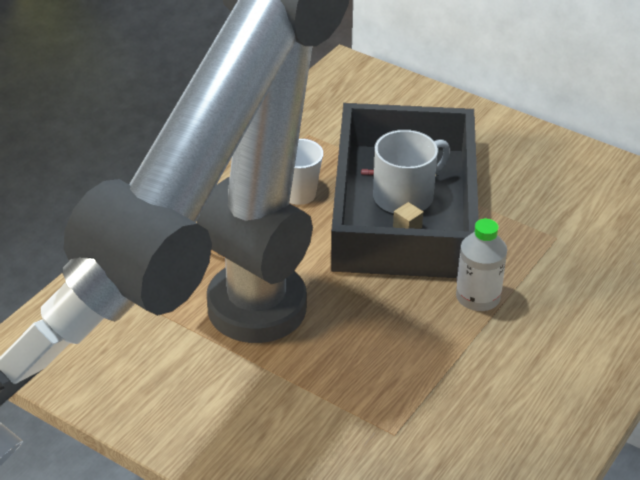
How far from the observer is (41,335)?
1280mm

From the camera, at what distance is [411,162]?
75.50 inches

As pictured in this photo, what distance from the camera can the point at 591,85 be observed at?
2.05 meters

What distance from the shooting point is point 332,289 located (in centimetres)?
176.6

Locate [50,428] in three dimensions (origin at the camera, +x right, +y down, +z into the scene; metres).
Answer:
(-0.520, 0.363, 2.482)

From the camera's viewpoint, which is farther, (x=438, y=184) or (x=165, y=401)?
(x=438, y=184)

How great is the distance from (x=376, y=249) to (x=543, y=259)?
24.6 cm

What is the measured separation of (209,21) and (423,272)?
197.2cm

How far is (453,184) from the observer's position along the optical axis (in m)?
1.94

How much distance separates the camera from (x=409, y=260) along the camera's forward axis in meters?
1.77

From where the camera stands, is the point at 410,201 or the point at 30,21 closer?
the point at 410,201

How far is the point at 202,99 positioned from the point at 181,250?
0.17 metres

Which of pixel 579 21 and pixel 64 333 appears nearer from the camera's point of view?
pixel 64 333

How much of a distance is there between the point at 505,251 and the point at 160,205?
57.3 centimetres

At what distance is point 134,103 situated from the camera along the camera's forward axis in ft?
10.80

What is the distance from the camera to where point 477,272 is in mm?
1692

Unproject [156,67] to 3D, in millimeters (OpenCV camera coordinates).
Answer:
(-434, -457, 3414)
